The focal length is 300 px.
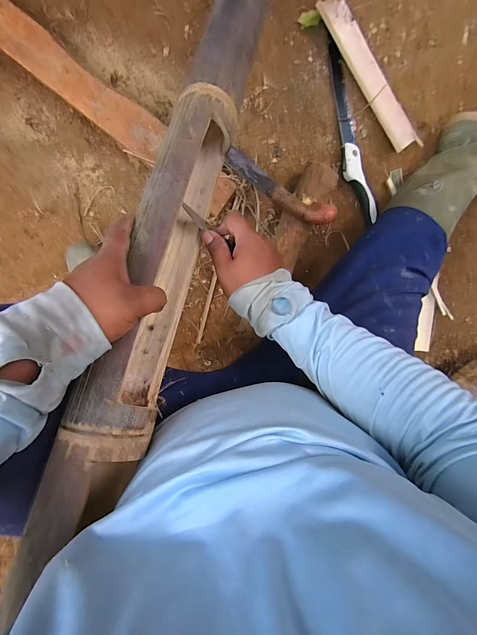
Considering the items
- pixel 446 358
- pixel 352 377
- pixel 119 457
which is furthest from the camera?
pixel 446 358

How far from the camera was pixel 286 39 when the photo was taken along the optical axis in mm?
661

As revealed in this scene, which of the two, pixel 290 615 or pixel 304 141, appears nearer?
pixel 290 615

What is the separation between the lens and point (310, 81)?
67.0 cm

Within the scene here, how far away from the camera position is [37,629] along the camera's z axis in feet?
0.50

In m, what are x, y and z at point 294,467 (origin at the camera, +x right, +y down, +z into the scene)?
(0.040, 0.107, 0.216)

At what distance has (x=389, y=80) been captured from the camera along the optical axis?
2.274 ft

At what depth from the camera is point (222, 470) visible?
0.22 metres

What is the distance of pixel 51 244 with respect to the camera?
0.70 m

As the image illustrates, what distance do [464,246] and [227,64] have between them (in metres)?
0.75

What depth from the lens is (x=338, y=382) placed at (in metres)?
0.30

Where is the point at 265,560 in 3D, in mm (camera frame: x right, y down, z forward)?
(16, 142, 176)

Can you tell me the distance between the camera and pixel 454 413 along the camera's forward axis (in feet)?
0.81

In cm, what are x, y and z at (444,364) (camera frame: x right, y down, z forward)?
(55.8, 12.8, 81.6)

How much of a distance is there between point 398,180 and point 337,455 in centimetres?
72.4

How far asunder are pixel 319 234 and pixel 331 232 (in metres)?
0.03

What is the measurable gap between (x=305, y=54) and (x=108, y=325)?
77.0cm

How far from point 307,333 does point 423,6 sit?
0.88m

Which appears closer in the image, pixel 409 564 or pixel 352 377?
pixel 409 564

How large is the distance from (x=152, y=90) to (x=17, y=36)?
0.27m

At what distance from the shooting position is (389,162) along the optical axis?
729 millimetres

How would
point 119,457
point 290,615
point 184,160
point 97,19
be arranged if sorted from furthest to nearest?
point 97,19
point 184,160
point 119,457
point 290,615

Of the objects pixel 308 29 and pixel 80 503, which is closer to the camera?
pixel 80 503
